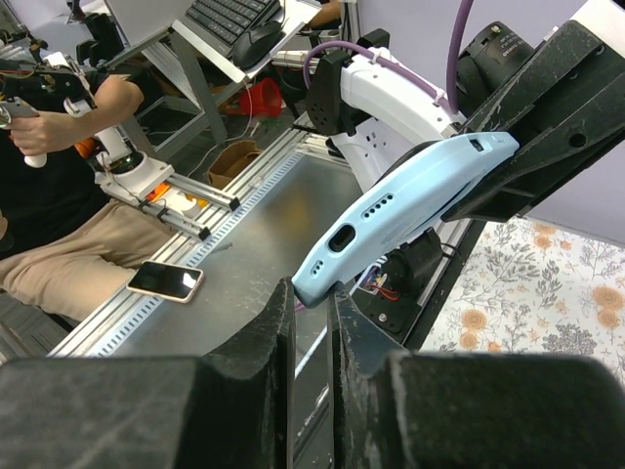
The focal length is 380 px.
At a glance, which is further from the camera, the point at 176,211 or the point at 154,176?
the point at 154,176

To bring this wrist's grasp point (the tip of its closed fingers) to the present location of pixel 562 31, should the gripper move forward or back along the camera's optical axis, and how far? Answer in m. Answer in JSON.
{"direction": "forward", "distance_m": 0.048}

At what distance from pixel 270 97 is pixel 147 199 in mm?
1991

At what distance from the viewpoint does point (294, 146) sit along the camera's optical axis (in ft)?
3.51

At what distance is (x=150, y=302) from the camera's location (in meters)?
0.80

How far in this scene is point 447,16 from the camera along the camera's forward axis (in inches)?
24.13

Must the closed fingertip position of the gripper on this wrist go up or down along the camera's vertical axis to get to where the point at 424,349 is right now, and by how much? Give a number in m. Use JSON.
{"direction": "down", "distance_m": 0.163}

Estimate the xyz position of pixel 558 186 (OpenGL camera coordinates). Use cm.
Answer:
(14.7, 3.2, -23.0)

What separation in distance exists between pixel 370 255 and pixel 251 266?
688 mm

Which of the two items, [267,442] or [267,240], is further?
[267,240]

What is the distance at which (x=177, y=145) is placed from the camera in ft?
7.70

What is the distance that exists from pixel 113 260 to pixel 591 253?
1129mm

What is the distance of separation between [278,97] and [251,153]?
155.4 cm

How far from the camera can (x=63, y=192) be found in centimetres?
97.3

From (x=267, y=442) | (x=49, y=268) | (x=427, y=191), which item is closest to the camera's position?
(x=267, y=442)

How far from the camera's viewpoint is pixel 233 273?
0.81 metres

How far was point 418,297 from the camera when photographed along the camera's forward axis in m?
0.69

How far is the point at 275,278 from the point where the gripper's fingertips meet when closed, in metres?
0.64

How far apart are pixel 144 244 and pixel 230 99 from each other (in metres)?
2.00

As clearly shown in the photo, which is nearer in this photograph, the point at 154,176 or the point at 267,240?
the point at 267,240

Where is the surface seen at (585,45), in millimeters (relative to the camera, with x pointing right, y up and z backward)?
(138, 99, -193)

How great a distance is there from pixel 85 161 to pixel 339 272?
3.681 feet

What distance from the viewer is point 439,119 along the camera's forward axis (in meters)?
0.38

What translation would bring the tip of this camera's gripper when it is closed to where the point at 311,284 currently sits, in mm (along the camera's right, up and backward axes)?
(0, 4, 19)

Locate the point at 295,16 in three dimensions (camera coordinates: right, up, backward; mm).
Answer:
(-36, 384, -655)

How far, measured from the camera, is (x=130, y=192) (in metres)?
1.00

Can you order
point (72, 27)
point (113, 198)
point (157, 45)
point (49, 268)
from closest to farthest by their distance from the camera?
point (49, 268)
point (113, 198)
point (157, 45)
point (72, 27)
